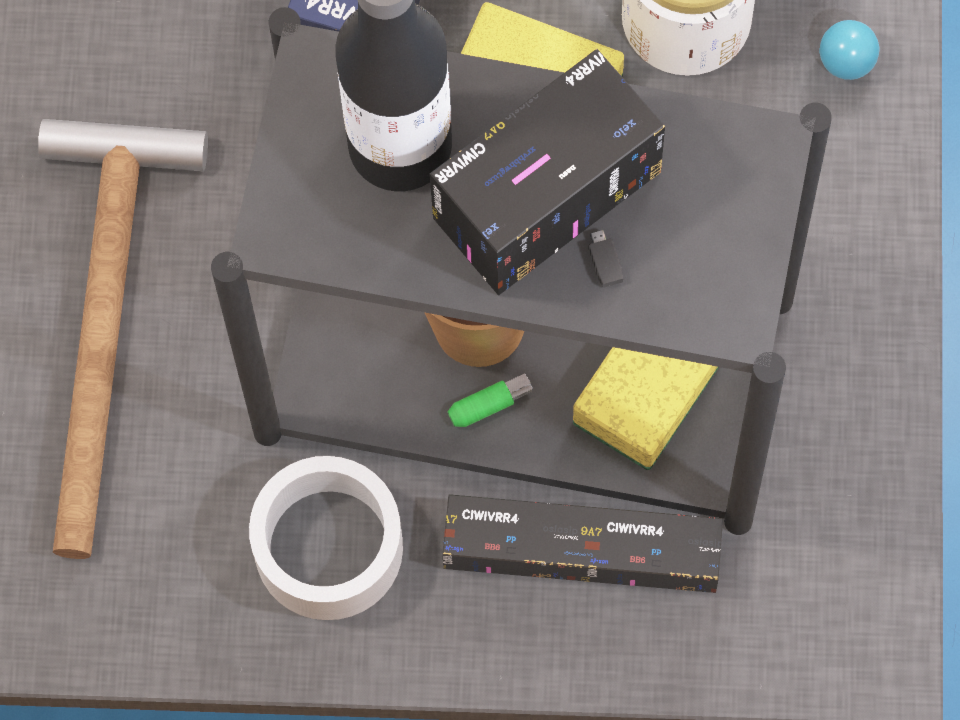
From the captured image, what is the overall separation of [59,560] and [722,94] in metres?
0.542

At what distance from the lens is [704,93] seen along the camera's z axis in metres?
2.439

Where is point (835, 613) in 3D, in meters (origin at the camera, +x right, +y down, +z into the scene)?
(0.229, 0.163, 2.327)

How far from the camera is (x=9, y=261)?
2.409 metres

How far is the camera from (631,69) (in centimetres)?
244.5

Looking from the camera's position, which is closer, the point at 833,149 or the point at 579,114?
the point at 579,114

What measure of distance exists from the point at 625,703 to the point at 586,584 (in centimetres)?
8.2

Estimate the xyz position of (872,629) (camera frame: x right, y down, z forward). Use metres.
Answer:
(0.252, 0.173, 2.324)

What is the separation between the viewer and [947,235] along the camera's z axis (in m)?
3.122

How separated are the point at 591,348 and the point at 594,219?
32.0 centimetres

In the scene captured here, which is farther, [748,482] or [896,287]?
[896,287]

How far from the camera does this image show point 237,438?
2.369 metres

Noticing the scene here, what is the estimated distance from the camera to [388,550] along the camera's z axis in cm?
229.5

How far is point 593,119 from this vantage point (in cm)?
200.2

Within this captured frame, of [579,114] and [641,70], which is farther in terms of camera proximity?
[641,70]

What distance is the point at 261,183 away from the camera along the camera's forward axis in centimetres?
207.2

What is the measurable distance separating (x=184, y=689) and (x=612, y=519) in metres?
0.295
